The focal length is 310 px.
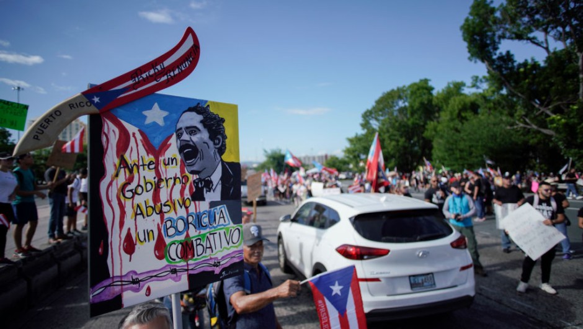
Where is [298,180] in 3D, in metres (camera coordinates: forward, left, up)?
(19.62, -0.42, -1.01)

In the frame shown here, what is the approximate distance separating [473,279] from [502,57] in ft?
51.7

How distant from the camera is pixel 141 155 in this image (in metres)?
1.74

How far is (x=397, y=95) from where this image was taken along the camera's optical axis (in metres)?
46.3

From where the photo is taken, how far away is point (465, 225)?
20.0ft

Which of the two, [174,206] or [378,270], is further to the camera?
[378,270]

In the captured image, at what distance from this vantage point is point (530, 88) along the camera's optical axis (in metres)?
14.7

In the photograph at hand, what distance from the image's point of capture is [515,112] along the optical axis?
17984 mm

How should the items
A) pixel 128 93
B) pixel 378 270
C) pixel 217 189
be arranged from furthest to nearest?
pixel 378 270 > pixel 217 189 > pixel 128 93

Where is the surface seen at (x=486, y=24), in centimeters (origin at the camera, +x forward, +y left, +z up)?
(1545, -980, 703)

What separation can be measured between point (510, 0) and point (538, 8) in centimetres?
117

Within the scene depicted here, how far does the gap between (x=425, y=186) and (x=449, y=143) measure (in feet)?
22.2

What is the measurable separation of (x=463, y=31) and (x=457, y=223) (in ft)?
46.2

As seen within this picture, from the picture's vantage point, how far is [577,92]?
1288 centimetres

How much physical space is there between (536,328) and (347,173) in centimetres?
7338

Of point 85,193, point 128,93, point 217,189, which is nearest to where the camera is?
point 128,93

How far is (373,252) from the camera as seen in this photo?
140 inches

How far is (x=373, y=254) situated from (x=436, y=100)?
48.2 metres

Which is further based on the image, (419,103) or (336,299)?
(419,103)

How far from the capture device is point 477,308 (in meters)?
4.45

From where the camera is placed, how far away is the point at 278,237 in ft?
21.9

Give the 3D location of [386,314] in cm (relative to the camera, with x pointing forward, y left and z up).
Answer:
(346, -106, -168)

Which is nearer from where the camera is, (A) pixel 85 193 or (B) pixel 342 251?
(B) pixel 342 251
